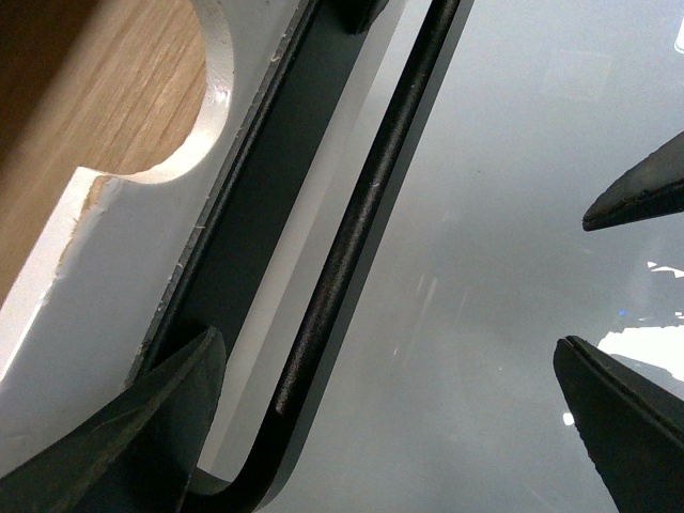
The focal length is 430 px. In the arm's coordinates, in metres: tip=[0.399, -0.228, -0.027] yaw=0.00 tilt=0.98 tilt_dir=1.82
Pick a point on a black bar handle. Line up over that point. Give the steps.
Black bar handle: pixel (353, 245)
Spot straight below the gripper: (446, 408)
Offset right in the picture ~ 0.000 m
Offset up in the picture ~ 0.019 m
Picture right, in the arm's axes = (cos(yaw), sin(yaw)) = (cos(0.00), sin(0.00)) = (1.000, 0.000)
Picture up, in the arm's axes = (-sin(yaw), cos(yaw)) = (0.000, 1.000)
Move = offset right * picture right + offset up * picture up = 0.000 * (1.000, 0.000) + 0.019 * (0.000, 1.000) = (0.000, 0.019) m
Target = tip + move = (0.399, -0.228) + (0.000, 0.019) = (0.399, -0.209) m
Distance to move = sqrt(0.000**2 + 0.019**2) = 0.019 m
Lined up already (within 0.02 m)? 0.019 < 0.02, so yes
